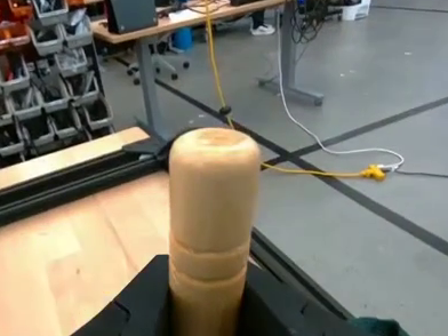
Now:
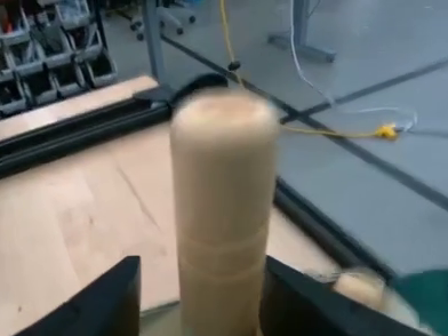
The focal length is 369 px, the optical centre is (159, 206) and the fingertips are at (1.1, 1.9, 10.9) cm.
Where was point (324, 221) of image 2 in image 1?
[291, 267]
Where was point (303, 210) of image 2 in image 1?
[274, 259]
